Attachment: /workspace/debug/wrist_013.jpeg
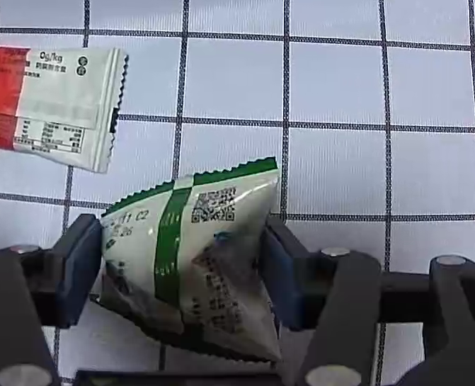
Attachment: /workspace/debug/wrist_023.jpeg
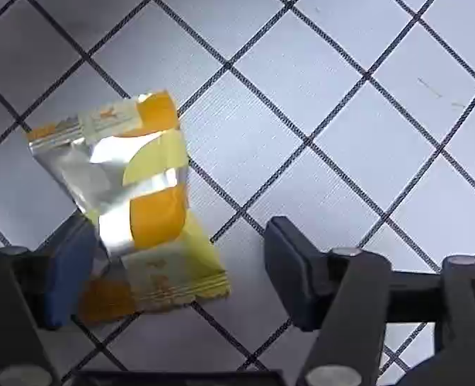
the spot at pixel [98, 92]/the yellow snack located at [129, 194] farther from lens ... The spot at pixel [98, 92].
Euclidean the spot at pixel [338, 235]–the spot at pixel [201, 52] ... 86 millimetres.
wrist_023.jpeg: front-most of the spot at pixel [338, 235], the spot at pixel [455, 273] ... The spot at pixel [455, 273].
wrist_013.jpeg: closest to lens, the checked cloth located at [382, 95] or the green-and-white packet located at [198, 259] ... The green-and-white packet.
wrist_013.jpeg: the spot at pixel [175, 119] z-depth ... 202 millimetres.
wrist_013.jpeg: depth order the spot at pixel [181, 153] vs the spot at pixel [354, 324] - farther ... The spot at pixel [181, 153].
